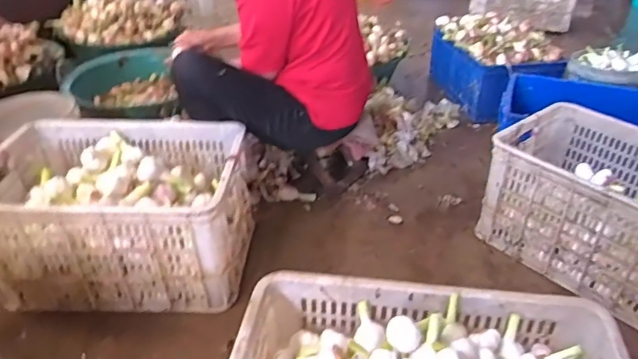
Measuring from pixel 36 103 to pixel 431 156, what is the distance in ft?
4.10

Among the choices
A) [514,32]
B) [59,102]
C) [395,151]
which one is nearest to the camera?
[59,102]

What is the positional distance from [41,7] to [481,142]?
2108 millimetres

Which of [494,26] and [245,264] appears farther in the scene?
[494,26]

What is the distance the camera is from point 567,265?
1.17 m

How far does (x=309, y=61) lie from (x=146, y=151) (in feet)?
1.59

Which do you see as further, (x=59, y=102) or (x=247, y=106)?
(x=59, y=102)

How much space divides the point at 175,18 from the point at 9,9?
0.70m

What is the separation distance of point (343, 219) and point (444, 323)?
2.392ft

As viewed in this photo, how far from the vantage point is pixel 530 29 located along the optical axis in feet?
6.93

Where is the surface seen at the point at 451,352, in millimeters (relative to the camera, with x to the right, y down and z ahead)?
(185, 241, 690)

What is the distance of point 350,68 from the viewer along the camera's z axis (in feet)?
4.67

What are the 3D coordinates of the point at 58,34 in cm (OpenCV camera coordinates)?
(-119.3, -66.0, 246.0)

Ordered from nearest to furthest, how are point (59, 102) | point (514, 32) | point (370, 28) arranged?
point (59, 102), point (514, 32), point (370, 28)

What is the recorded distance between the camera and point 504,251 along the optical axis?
130.4cm

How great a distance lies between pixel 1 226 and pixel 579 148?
142.3 cm

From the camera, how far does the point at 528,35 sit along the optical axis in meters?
2.08

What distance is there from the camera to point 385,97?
1.94 meters

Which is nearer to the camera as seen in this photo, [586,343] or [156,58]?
[586,343]

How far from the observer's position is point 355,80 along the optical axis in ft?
4.76

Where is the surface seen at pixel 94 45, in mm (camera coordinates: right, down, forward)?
(-995, -595, 2376)

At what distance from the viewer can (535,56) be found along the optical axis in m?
2.06

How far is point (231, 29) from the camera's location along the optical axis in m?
1.62
